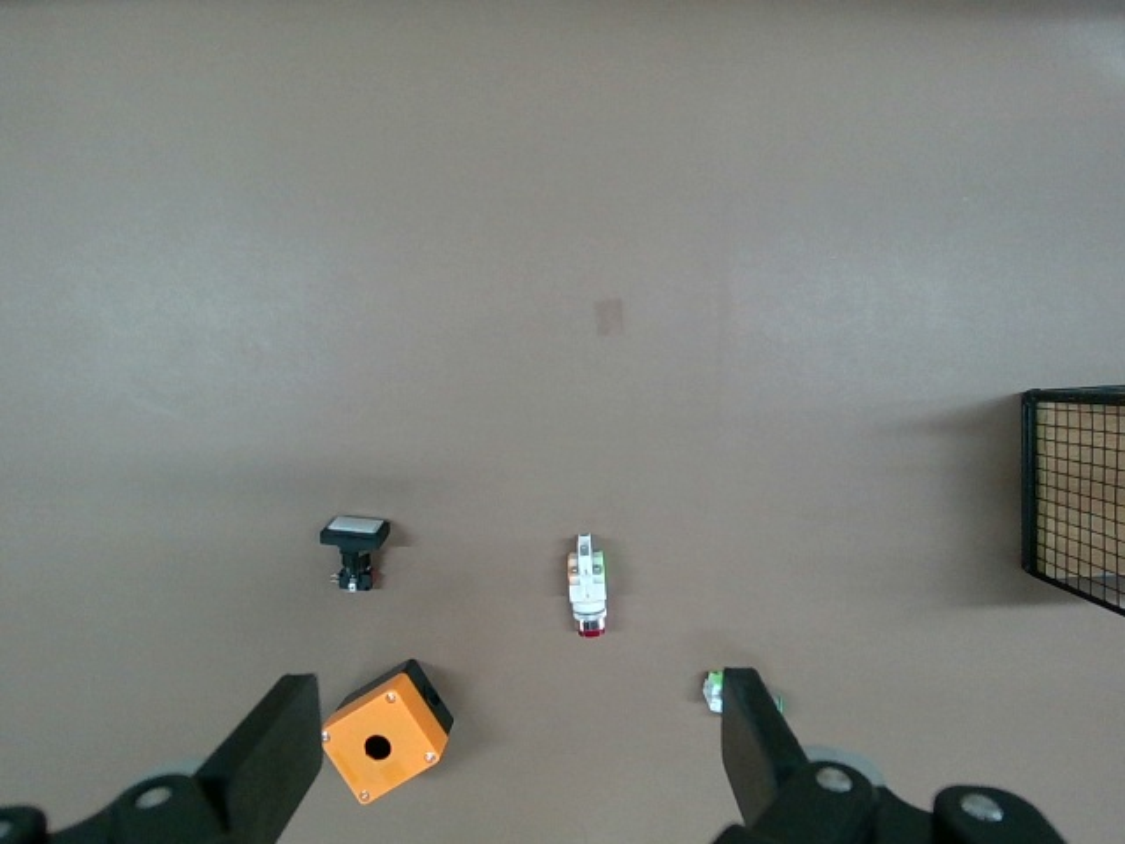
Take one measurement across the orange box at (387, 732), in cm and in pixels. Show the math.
Physical span ≈ 8.0 cm
Opposite edges: (360, 690), (414, 774)
Apparent span = √((414 − 360)² + (774 − 690)²) = 100 px
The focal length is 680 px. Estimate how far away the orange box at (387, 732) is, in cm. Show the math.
Distance = focal length × physical span / apparent span = 680 × 8.0 / 100 = 54.4 cm
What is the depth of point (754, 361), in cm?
57.3
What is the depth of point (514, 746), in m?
0.606
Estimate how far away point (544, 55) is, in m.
0.555
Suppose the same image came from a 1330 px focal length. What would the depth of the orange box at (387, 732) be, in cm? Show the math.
Distance = focal length × physical span / apparent span = 1330 × 8.0 / 100 = 106.4 cm
